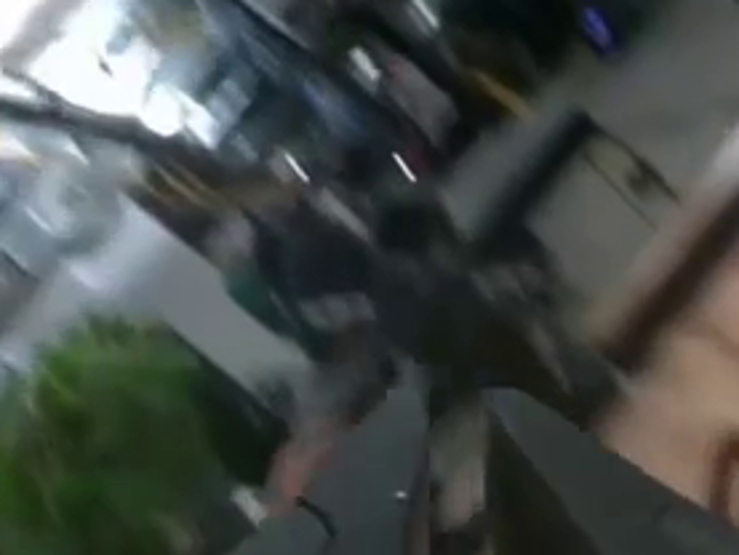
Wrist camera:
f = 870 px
How much distance separates the camera from point [118, 220]?
A) 642 cm
B) 390 cm
Answer: B)
How much distance separates the camera from point [641, 278]?
A) 145 cm
B) 50 cm
C) 85 cm
Answer: C)
How much distance separates the camera from point [369, 468]?
A) 5 cm
B) 13 cm
C) 21 cm
D) 8 cm
Answer: D)
How much distance separates the camera from point [652, 86]?
A) 477 cm
B) 1030 cm
Answer: A)
How much distance separates the camera from point [236, 145]?
A) 239 cm
B) 143 cm
C) 398 cm
Answer: C)
How much distance separates the camera from point [540, 164]?
A) 484 cm
B) 235 cm
C) 114 cm
D) 55 cm
Answer: C)
Checking: how far is point [134, 52] from my camera right now?
A) 381 cm
B) 126 cm
C) 219 cm
D) 73 cm
Answer: A)
